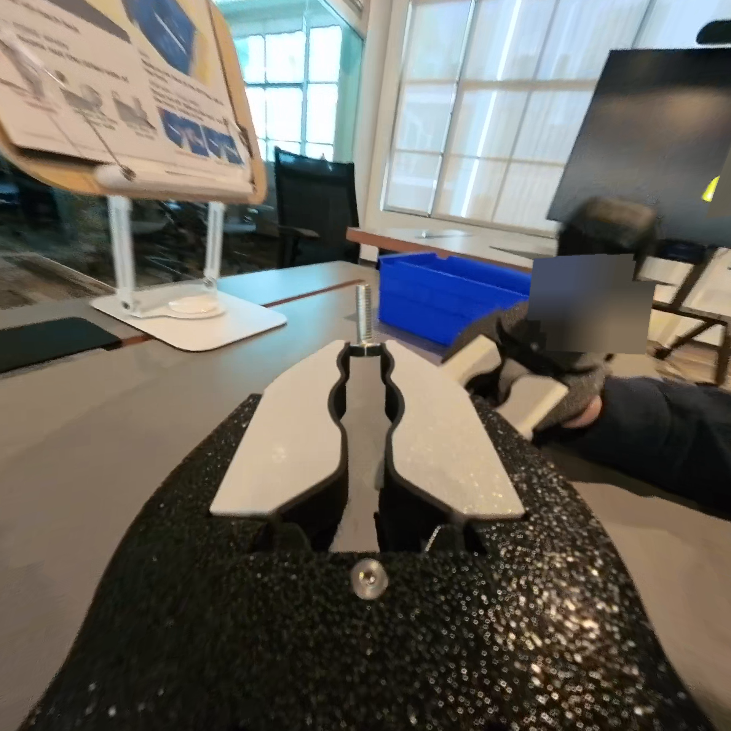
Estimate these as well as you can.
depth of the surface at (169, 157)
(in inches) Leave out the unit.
13.0
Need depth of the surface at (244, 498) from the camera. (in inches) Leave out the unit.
2.6
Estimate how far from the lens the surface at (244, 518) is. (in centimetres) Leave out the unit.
6.2
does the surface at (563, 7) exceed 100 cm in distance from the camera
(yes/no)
yes
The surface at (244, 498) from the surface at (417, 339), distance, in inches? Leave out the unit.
17.0
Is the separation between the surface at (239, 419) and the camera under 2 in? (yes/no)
no
